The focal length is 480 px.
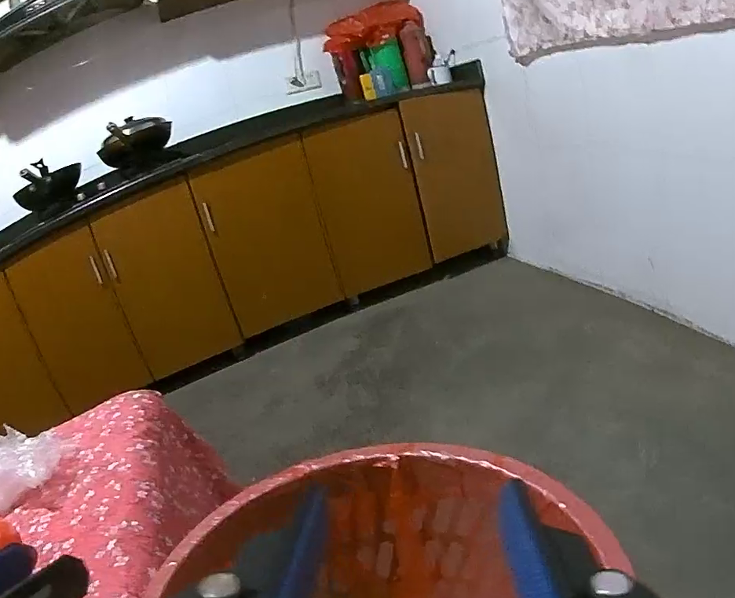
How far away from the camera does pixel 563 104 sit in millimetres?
1407

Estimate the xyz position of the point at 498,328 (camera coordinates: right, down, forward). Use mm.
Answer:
(416, 88, 1500)

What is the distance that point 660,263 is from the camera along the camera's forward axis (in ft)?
4.08

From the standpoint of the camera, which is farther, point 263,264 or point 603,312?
point 263,264

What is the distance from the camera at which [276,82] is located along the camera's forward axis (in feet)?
6.79

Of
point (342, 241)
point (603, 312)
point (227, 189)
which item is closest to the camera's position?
point (603, 312)

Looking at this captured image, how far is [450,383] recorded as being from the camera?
1276 millimetres

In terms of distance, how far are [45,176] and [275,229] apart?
37.25 inches

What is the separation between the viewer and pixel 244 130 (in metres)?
2.07

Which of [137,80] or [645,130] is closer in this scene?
[645,130]

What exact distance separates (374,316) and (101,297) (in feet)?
3.35

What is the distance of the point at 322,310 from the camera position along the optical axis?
6.315ft

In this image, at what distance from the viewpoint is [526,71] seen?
1.51m

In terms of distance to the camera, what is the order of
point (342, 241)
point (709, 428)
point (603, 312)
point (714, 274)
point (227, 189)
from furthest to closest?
point (342, 241) → point (227, 189) → point (603, 312) → point (714, 274) → point (709, 428)

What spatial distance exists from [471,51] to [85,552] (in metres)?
2.00

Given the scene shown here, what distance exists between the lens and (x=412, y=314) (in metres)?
1.75

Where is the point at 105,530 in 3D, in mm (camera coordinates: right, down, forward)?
(-211, 169, 305)

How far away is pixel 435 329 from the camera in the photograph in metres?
1.60

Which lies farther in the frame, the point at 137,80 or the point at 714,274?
the point at 137,80

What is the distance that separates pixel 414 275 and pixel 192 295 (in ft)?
2.98

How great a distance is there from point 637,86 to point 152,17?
6.496ft

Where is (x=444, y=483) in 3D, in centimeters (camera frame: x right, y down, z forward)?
(5.0, 12.2, 30.2)

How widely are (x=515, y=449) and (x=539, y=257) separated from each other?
3.533 feet
